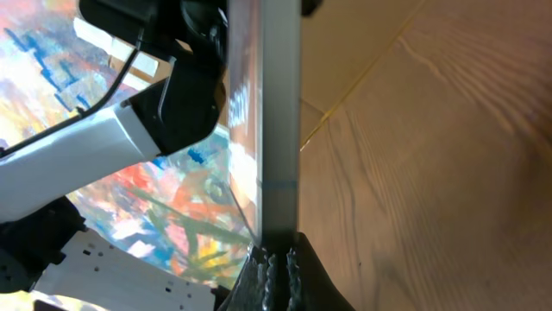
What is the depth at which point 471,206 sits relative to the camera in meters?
0.302

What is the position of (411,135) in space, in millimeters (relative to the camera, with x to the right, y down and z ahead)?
(222, -30, 448)

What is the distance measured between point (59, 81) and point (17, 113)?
22.0 cm

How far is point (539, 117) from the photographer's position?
286 mm

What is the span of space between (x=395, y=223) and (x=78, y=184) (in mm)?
379

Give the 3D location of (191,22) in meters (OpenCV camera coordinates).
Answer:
(-0.052, -0.083, 0.176)

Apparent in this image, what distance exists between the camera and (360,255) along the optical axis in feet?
1.368

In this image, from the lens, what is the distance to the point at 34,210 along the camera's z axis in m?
0.269

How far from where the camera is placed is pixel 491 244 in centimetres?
26.7

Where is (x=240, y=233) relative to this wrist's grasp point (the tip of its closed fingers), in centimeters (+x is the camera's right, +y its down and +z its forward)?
(-13.7, 29.4, 106.4)

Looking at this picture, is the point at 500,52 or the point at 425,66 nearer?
the point at 500,52

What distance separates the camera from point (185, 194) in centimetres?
106.3

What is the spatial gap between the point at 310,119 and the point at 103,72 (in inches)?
24.68

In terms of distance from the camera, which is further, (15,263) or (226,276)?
(226,276)

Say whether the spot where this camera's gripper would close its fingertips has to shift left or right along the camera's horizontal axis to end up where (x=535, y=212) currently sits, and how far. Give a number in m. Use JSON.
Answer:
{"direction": "right", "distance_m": 0.235}

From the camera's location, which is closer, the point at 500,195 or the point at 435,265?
the point at 500,195

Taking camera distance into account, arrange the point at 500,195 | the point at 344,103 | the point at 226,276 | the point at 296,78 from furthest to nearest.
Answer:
the point at 226,276 → the point at 344,103 → the point at 500,195 → the point at 296,78

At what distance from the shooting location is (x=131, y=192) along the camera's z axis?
1.078m

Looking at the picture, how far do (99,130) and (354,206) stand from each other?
40.4cm

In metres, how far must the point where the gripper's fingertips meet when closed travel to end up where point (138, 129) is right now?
0.177

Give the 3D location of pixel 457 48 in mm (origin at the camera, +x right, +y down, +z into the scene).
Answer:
(300, -172, 452)

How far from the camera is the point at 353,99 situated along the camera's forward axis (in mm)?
721

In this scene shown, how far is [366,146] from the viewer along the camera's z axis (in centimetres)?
55.4

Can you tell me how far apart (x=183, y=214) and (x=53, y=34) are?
0.719 meters

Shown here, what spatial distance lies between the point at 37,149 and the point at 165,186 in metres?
0.848

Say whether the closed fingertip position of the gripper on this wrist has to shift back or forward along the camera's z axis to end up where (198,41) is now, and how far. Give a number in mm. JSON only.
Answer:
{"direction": "forward", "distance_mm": 102}

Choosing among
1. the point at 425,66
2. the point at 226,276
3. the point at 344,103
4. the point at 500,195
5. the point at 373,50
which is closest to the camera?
the point at 500,195
